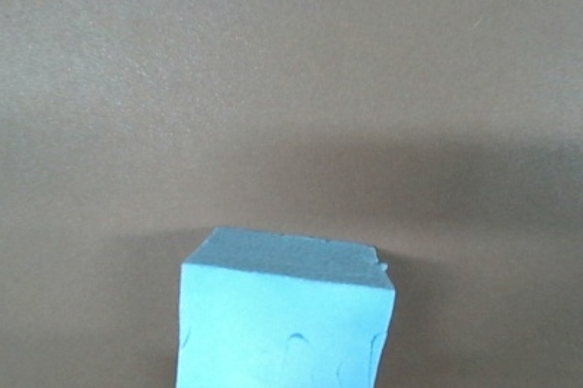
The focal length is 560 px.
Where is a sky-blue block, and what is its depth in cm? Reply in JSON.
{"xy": [285, 314], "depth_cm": 15.8}
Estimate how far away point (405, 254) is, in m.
0.212
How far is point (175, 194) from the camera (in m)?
0.206
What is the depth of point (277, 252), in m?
0.183
